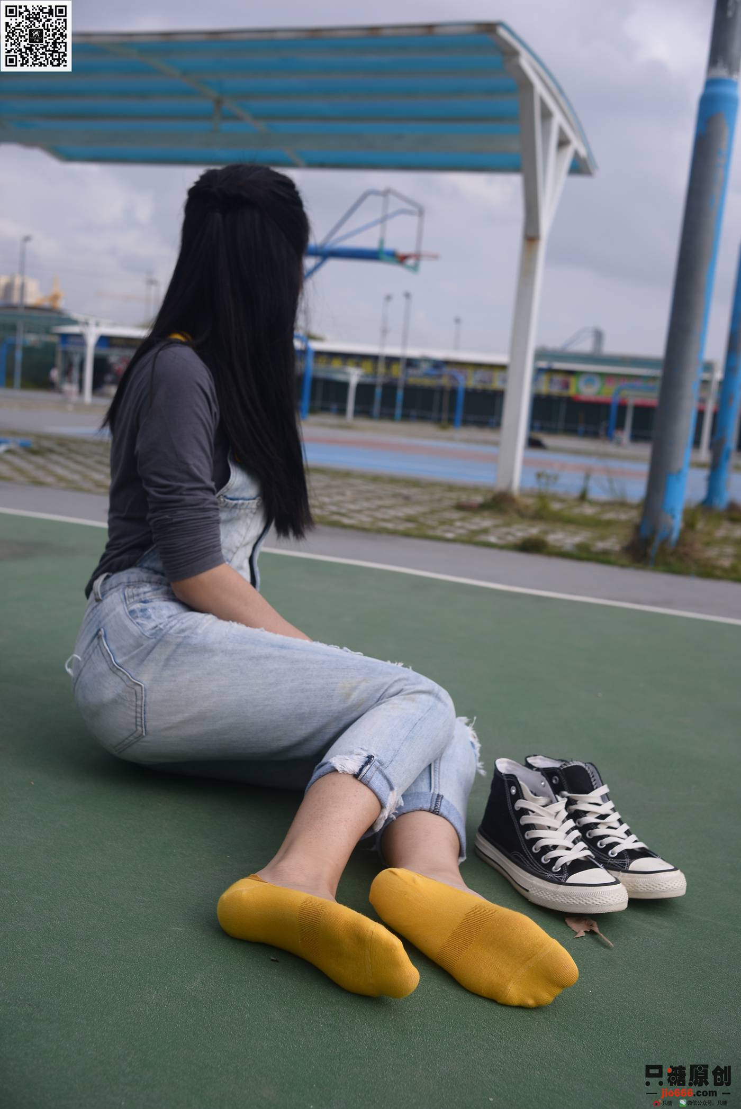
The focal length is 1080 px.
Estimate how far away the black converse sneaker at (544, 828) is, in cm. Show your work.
Edge pixels: (497, 759), (623, 910)
Physical size parallel to the image plane ~ 25.9 cm
Size in the image = sqrt((623 - 497)**2 + (910 - 759)**2) = 197 px
Depth = focal length * physical size / size in the image = 1080 * 25.9 / 197 = 142.0 cm
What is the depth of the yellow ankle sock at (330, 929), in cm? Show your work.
Edge pixels: (224, 892), (419, 981)
Physical size parallel to the image plane ~ 22.8 cm
Size in the image = sqrt((419 - 224)**2 + (981 - 892)**2) = 214 px
Depth = focal length * physical size / size in the image = 1080 * 22.8 / 214 = 115.1 cm
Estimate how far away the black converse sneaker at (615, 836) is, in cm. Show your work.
Edge pixels: (547, 756), (664, 898)
Physical size parallel to the image plane ~ 25.0 cm
Size in the image = sqrt((664 - 547)**2 + (898 - 756)**2) = 184 px
Depth = focal length * physical size / size in the image = 1080 * 25.0 / 184 = 146.7 cm
